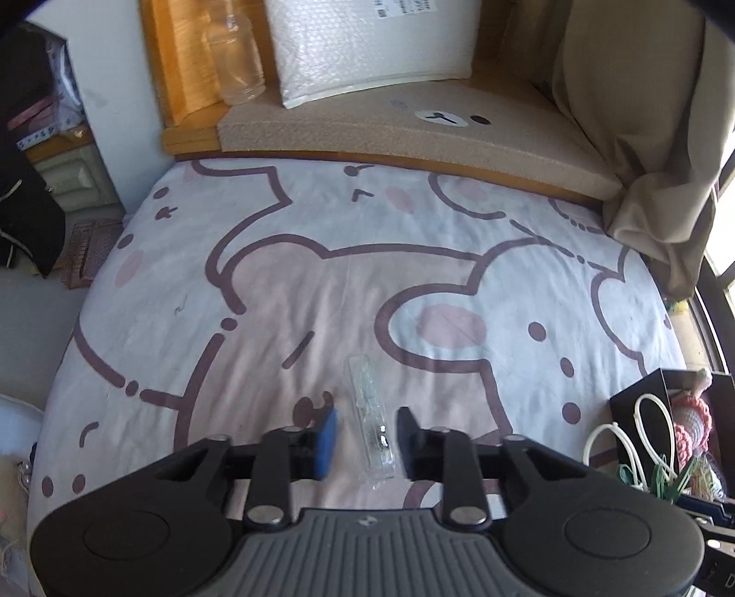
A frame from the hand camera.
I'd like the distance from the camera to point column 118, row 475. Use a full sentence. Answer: In camera coordinates, point column 118, row 475 has a depth of 8in.
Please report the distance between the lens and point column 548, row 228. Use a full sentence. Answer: From the lens, point column 548, row 228 is about 15in away.
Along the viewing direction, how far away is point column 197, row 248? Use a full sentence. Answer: The distance from the camera to point column 197, row 248 is 12in.
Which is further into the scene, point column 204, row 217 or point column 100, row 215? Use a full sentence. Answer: In this photo, of point column 204, row 217 and point column 100, row 215, the more distant one is point column 100, row 215.
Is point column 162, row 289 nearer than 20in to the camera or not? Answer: Yep
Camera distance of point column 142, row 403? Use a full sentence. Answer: Point column 142, row 403 lies at roughly 9in from the camera.
